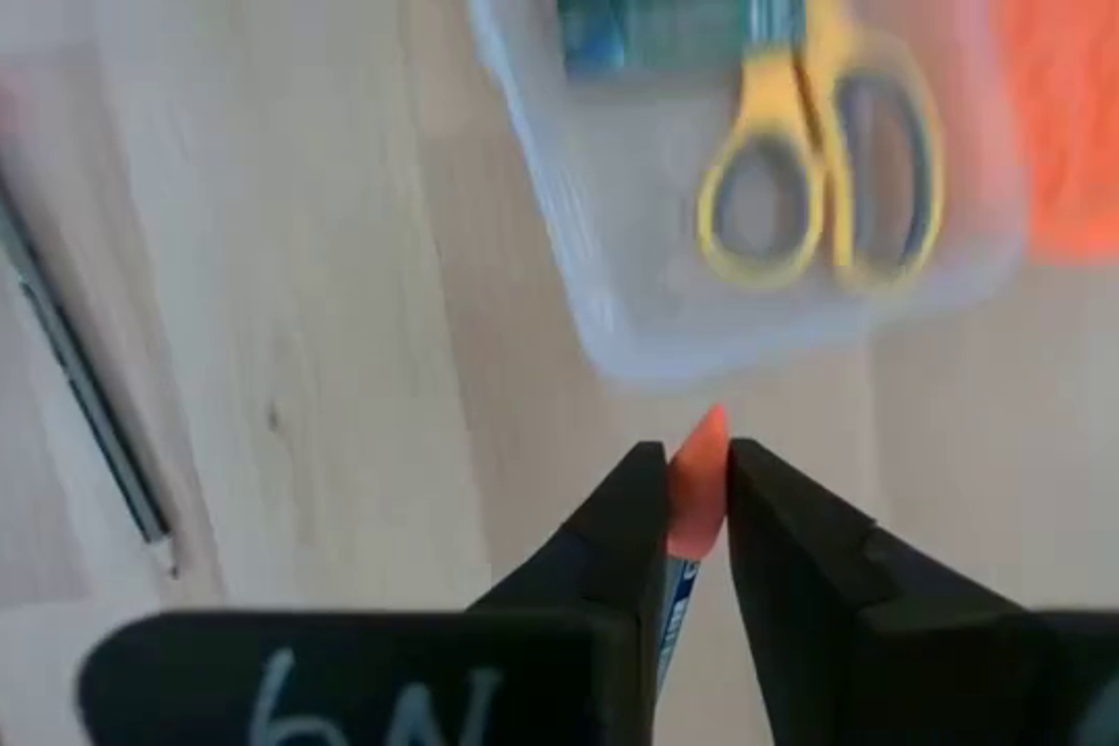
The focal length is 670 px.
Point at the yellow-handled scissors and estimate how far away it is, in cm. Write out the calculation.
Pixel: (805, 81)
Endpoints: (724, 145), (941, 145)
Apparent span = 941 - 724 = 217 px
Physical span: about 6.5 cm
Depth = focal length * physical span / apparent span = 670 * 6.5 / 217 = 20.1 cm
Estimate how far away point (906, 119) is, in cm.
20.4
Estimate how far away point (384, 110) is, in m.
0.21
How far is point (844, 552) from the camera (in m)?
0.07
